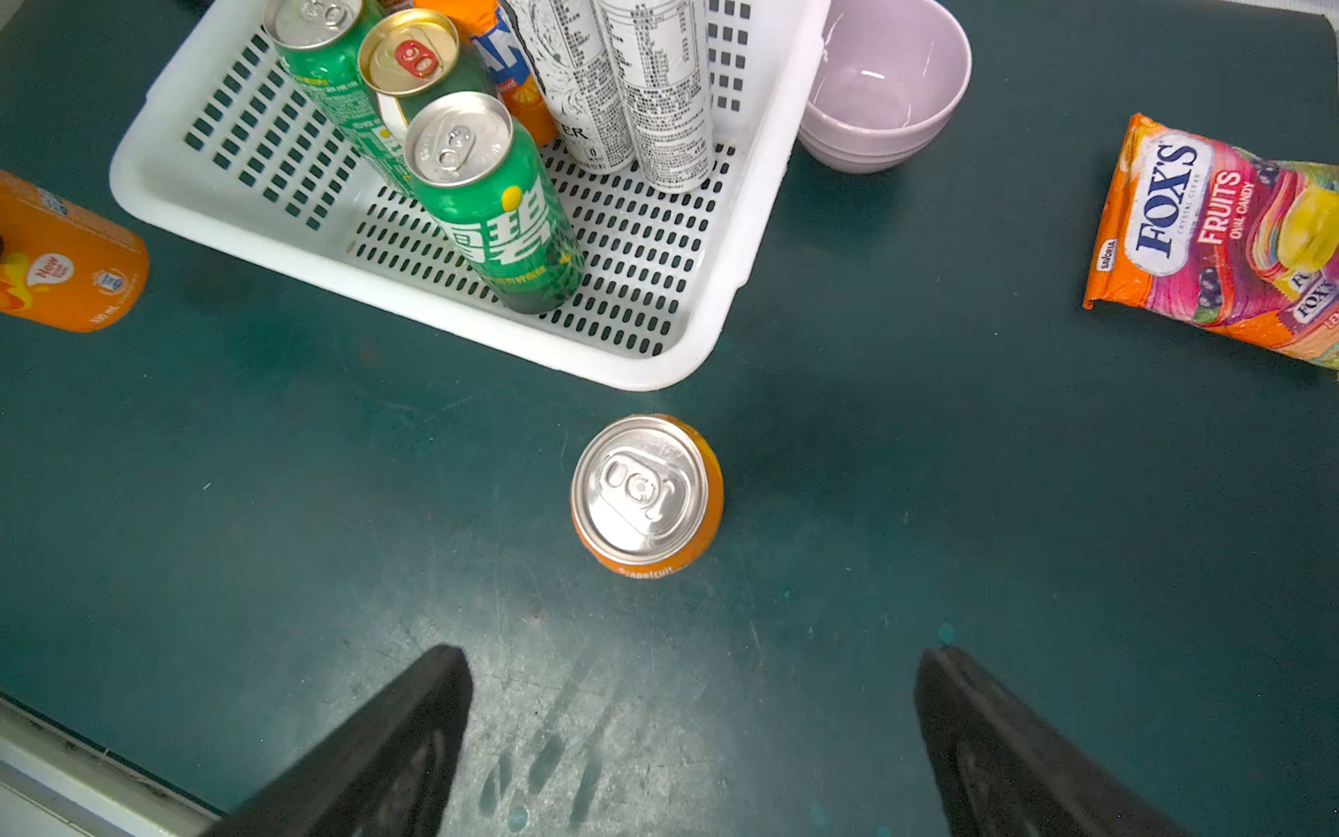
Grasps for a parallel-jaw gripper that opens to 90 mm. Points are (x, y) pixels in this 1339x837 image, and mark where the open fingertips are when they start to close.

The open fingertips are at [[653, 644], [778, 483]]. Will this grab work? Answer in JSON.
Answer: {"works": false, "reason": "slips"}

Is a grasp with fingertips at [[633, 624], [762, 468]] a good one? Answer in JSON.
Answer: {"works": false, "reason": "slips"}

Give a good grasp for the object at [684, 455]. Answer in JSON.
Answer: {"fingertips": [[590, 578], [713, 425]]}

